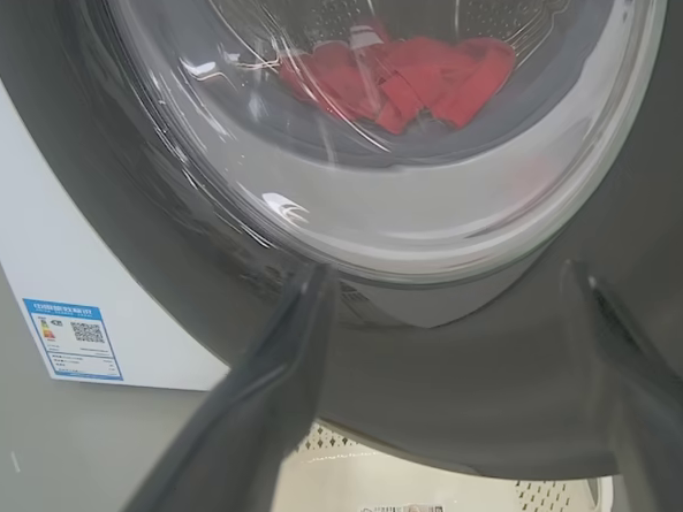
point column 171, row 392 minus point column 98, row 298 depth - 0.089m
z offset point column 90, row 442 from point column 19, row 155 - 0.147m
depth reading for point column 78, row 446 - 0.578m
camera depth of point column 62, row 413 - 0.604m
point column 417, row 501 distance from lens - 0.522m
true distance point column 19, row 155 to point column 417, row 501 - 0.424m
